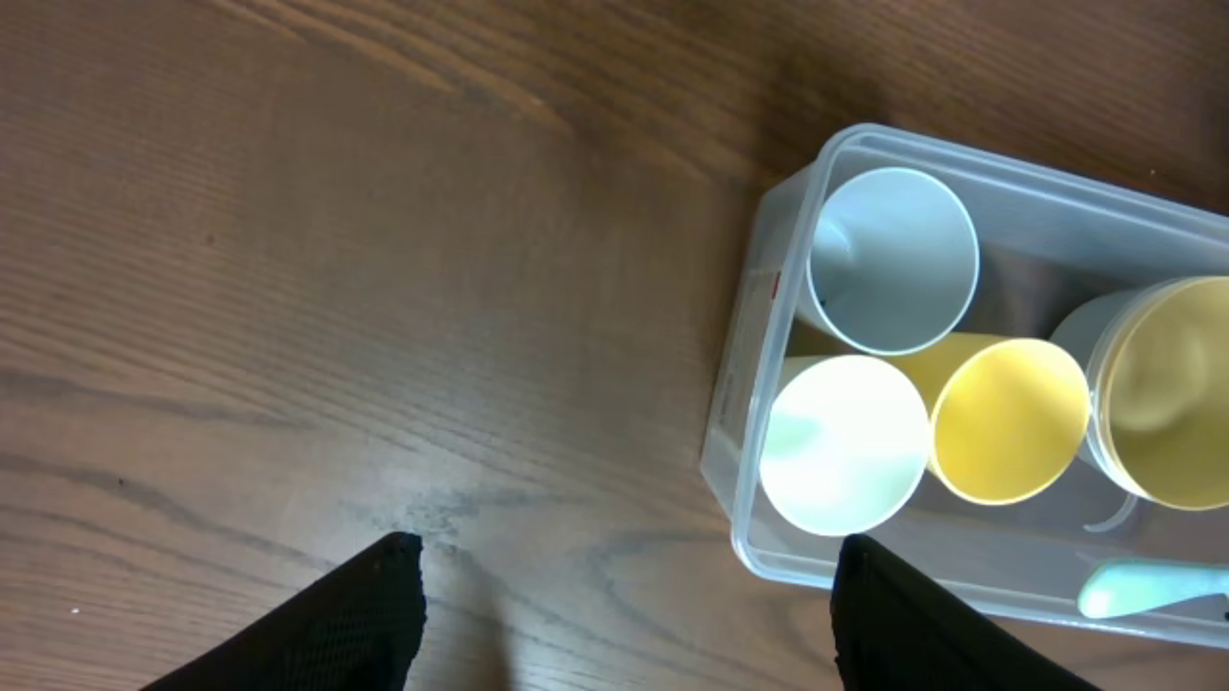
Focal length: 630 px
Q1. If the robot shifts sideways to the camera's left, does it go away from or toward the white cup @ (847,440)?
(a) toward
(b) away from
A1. (b)

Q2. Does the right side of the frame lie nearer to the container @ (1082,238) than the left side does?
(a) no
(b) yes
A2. (b)

